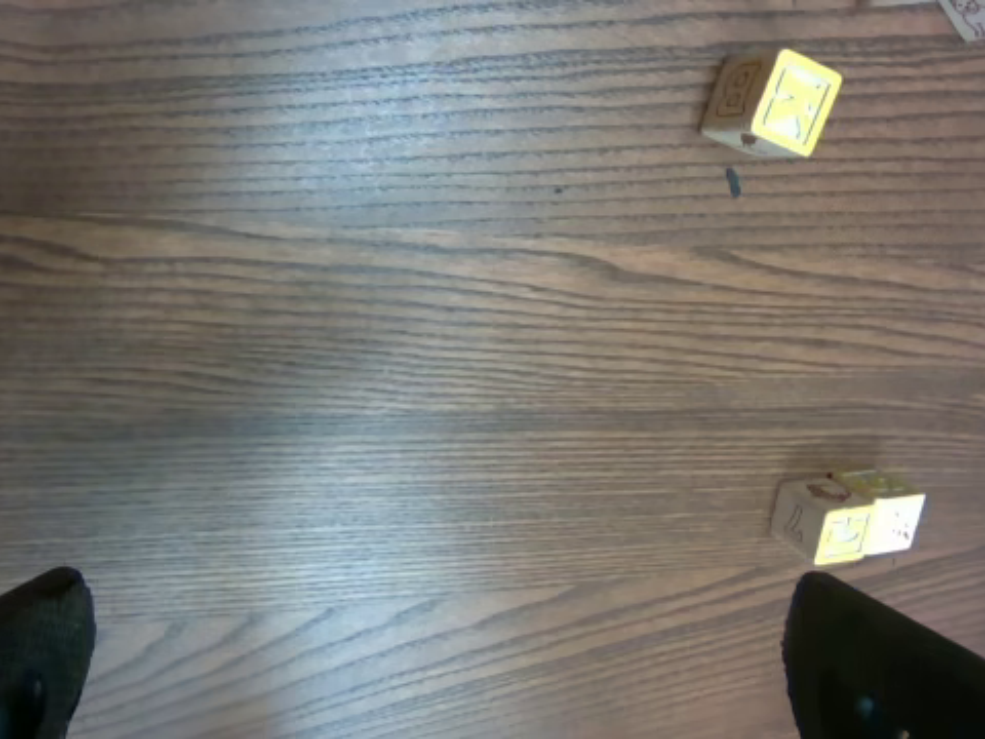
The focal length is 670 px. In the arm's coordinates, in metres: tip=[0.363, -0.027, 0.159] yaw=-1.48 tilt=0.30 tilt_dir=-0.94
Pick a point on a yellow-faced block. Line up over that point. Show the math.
Yellow-faced block: pixel (776, 91)
Spot straight below the gripper: (313, 330)
Offset right in the image: about 0.162 m
Offset up in the image: about 0.087 m
Image right, in the arm's axes = (cos(yaw), sin(yaw)) = (cos(-1.48), sin(-1.48)) = (0.091, -0.996)
Image up, in the arm's axes = (-sin(yaw), cos(yaw)) = (0.996, 0.091)
Move = offset right * image right + offset up * image up = 0.162 * (0.091, -0.996) + 0.087 * (0.996, 0.091) = (0.101, -0.153) m
Target = tip + move = (0.363, -0.027) + (0.101, -0.153) = (0.464, -0.180) m
Length of the move = sqrt(0.101^2 + (-0.153)^2) = 0.183 m
Already lined up (within 0.02 m)? 0.183 >= 0.02, so no
